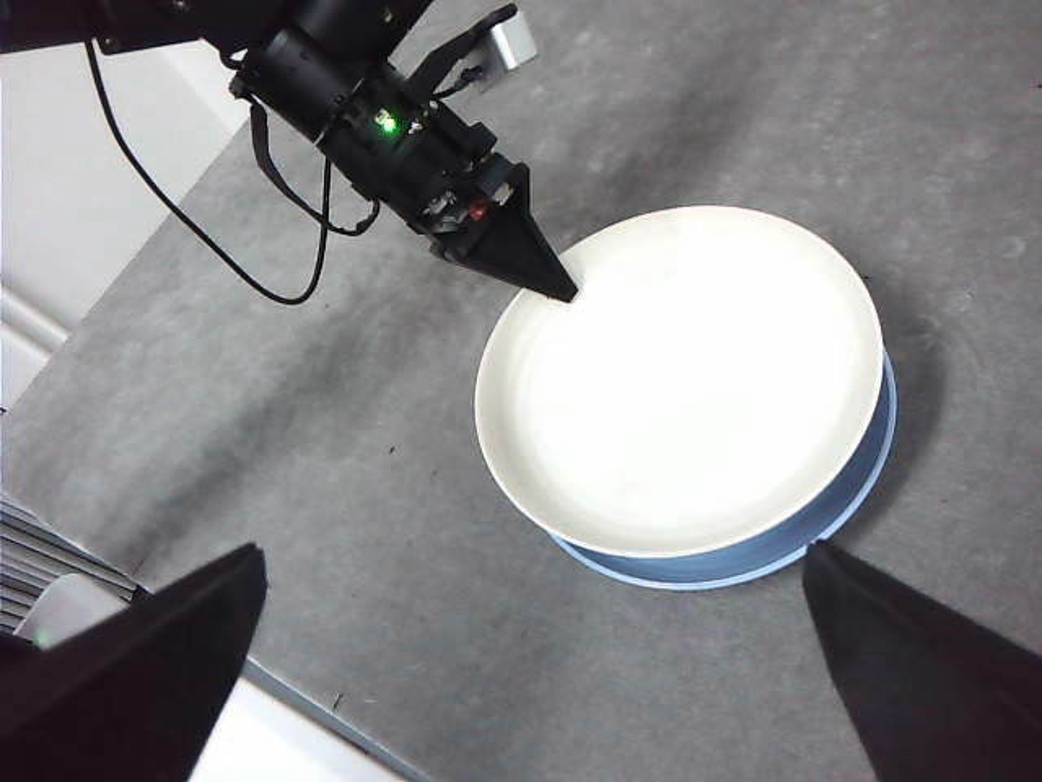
how wide the white plate seen at <663, 414> is?
The width of the white plate seen at <663, 414> is 203 mm.
Which one is less deep in the scene, the blue plate seen at <761, 554> or the white plate seen at <663, 414>?
Checking the blue plate seen at <761, 554> against the white plate seen at <663, 414>, the one with less depth is the blue plate.
How far off is the blue plate seen at <761, 554> from the white plate seen at <663, 414>?
The distance separating the white plate seen at <663, 414> and the blue plate seen at <761, 554> is roughly 92 mm.
